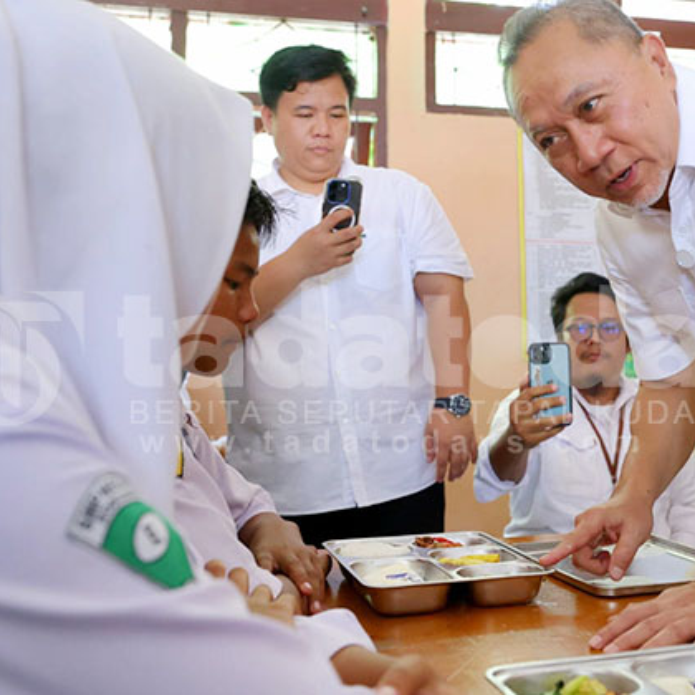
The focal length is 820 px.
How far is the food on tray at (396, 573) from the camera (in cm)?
119.4
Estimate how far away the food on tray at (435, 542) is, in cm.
142.6
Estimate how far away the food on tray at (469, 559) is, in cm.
128.5
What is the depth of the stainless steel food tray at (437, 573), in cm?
114.6
